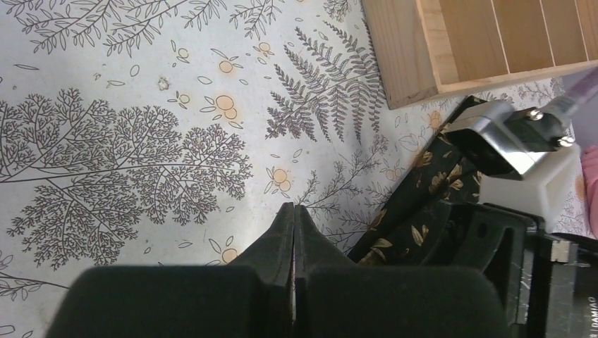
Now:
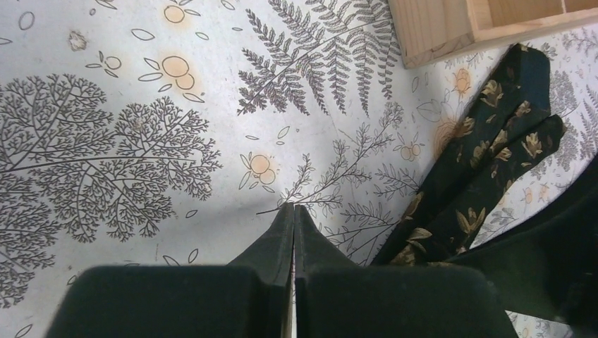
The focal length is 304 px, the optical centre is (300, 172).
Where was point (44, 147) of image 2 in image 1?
[137, 154]
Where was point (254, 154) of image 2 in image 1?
[276, 168]
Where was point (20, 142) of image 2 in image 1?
[123, 150]
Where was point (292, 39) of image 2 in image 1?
[305, 86]
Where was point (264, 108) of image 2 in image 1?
[284, 134]
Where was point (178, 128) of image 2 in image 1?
[224, 146]
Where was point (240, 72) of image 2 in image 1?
[268, 108]
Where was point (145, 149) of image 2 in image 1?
[201, 160]
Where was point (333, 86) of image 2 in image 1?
[335, 120]
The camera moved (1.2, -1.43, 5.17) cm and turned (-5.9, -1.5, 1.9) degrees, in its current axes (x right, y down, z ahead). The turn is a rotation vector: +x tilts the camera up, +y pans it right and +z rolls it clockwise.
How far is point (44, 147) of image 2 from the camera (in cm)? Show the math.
Same point in image 1: (137, 154)
Lens distortion: small
Corrected for the turn = (137, 154) rotated by (5.9, 1.5, -1.9) degrees = (144, 128)
Disparity in x = 144 - 44 = 100 px
Pixels from centre = 144 - 300 = -156 px
Depth = (focal length * move right - pixels from centre * move ahead) / disparity = (304 * 1.2 - (-156) * 5.17) / 100 = (364.8 - (-806.52)) / 100 = 1171.32 / 100 = 11.7 cm
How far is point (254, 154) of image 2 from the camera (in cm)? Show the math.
Same point in image 1: (276, 168)
Lens distortion: small
Corrected for the turn = (276, 168) rotated by (5.9, 1.5, -1.9) degrees = (283, 137)
Disparity in x = 283 - 254 = 29 px
Pixels from centre = 283 - 300 = -17 px
Depth = (focal length * move right - pixels from centre * move ahead) / disparity = (304 * 1.2 - (-17) * 5.17) / 29 = (364.8 - (-87.89)) / 29 = 452.69 / 29 = 15.6 cm
